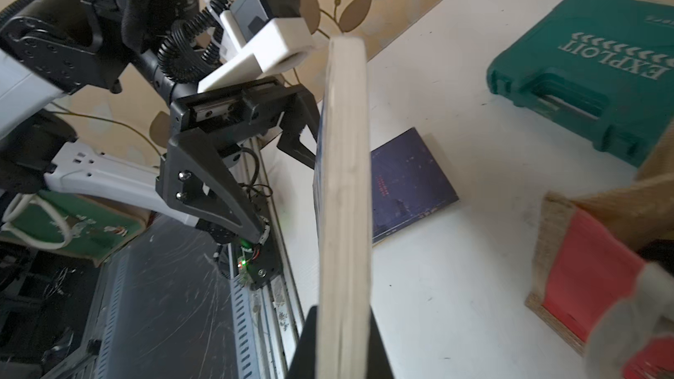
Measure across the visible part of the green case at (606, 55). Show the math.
Real span ≈ 19.0 cm
Opposite edges: (568, 128), (637, 0)
Span in the image = √((637 - 568)² + (128 - 0)²) = 145 px
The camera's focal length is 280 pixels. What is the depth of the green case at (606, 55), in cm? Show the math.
Distance from the camera = focal length × real span / span in the image = 280 × 19.0 / 145 = 36.7 cm
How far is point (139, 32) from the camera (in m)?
0.221
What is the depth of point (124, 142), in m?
0.700
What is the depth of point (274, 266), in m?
0.506
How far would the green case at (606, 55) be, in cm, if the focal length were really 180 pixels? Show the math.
Distance from the camera = focal length × real span / span in the image = 180 × 19.0 / 145 = 23.6 cm
